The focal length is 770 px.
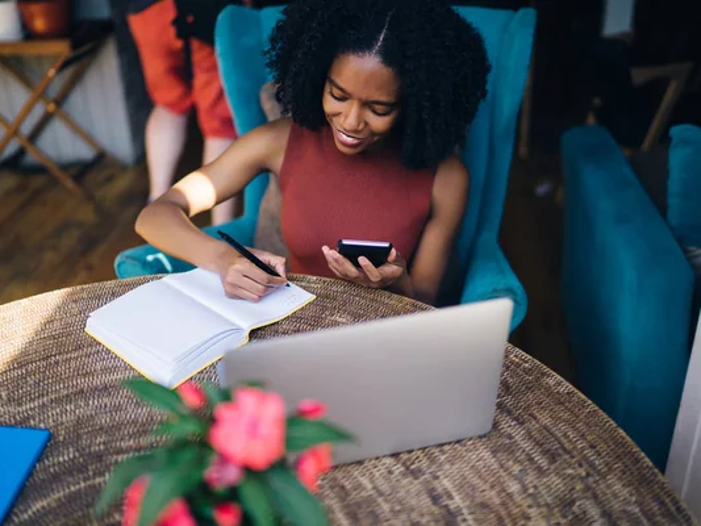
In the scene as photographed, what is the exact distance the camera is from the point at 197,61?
8.74ft

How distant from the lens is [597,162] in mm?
2025

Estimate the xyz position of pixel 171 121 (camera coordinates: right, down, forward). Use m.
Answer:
(-0.68, -0.54, 2.90)

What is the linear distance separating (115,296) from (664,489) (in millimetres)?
908

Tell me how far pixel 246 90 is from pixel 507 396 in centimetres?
108

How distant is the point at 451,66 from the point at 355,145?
0.23 m

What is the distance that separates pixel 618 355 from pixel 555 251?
1380 mm

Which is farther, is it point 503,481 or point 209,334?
point 209,334

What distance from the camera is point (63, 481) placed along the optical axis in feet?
3.10

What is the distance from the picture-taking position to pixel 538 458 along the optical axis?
3.29 ft

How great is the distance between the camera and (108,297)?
4.33 ft

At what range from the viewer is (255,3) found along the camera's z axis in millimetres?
2544

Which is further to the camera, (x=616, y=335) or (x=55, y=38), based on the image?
(x=55, y=38)

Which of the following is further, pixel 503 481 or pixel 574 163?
pixel 574 163

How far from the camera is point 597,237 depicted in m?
1.84

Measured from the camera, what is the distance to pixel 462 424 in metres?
1.01

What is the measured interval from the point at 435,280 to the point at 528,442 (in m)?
0.59

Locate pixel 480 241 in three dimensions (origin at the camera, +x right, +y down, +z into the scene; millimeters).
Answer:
(291, -49, 1716)

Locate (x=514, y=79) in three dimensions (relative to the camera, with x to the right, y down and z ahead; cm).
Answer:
(38, -42, 175)

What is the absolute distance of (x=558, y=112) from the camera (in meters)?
3.72

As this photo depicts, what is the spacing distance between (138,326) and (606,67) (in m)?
1.83

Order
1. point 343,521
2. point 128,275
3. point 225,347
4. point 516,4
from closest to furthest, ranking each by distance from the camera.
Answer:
point 343,521, point 225,347, point 128,275, point 516,4

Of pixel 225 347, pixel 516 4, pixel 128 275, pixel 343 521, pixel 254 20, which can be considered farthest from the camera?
pixel 516 4
